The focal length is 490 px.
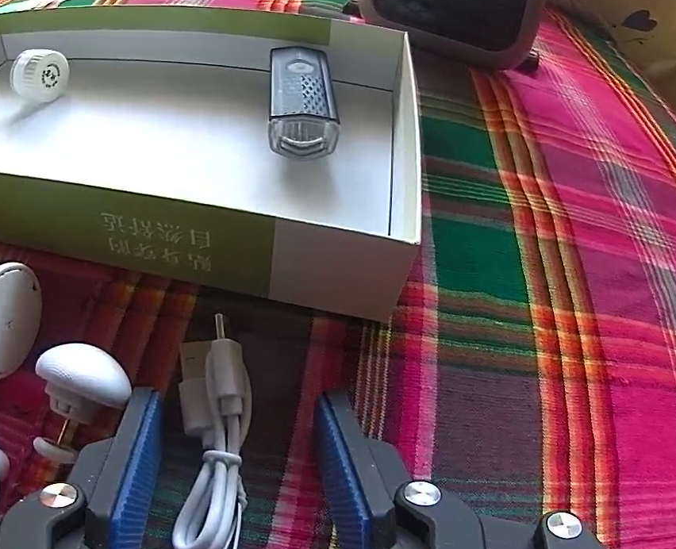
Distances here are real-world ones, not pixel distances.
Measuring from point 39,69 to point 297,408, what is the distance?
19.5cm

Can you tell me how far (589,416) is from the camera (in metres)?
0.141

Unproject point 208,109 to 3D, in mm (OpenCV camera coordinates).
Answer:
(-57, -76, 210)

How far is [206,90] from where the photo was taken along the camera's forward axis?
0.220 m

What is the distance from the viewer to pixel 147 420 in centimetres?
9.7

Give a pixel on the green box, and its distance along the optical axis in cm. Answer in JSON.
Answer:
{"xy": [159, 224], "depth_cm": 12.7}

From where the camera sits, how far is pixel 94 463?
8.0cm

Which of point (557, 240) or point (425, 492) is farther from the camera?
point (557, 240)

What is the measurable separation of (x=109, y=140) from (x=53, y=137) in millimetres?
28

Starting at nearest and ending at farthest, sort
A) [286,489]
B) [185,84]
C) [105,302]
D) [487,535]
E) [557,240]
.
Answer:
[487,535] → [286,489] → [105,302] → [557,240] → [185,84]

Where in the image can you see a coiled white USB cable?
(218,454)

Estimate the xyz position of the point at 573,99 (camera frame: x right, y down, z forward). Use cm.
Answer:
(16.6, -11.6, 29.2)

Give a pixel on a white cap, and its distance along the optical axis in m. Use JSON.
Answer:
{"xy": [40, 73], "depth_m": 0.187}

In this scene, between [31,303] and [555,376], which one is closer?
[31,303]

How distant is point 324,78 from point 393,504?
17.2 centimetres

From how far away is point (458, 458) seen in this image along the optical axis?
0.418 ft

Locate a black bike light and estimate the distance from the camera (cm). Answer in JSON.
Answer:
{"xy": [299, 101], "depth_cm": 18.1}

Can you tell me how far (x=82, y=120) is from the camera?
196 millimetres

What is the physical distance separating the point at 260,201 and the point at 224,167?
0.024 metres

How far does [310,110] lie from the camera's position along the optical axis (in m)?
0.178

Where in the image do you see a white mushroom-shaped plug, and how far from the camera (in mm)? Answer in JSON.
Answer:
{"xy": [83, 374], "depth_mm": 100}

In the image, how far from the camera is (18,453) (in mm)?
104
